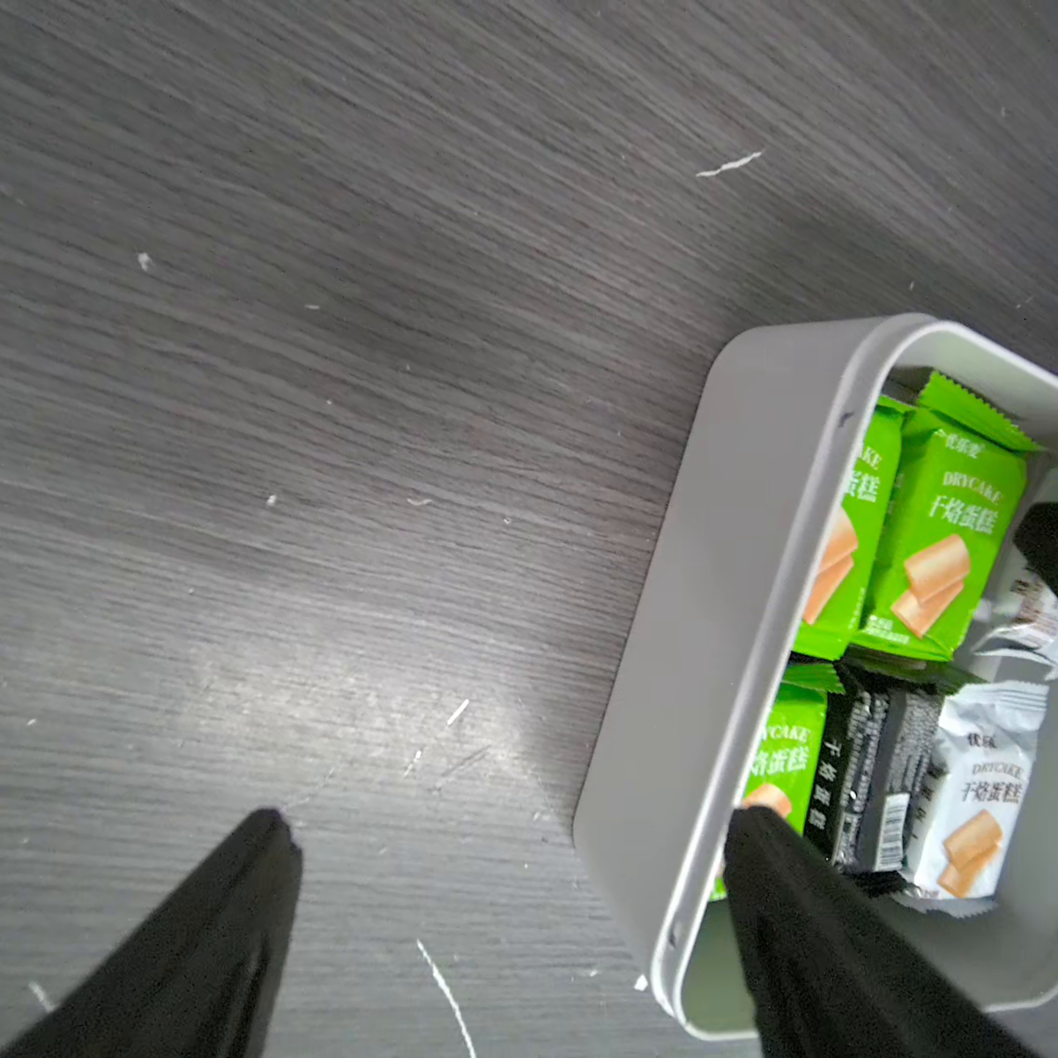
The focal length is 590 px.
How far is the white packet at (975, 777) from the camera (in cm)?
19.8
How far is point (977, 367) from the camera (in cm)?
16.0
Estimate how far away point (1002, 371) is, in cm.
15.7
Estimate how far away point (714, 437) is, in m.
0.172
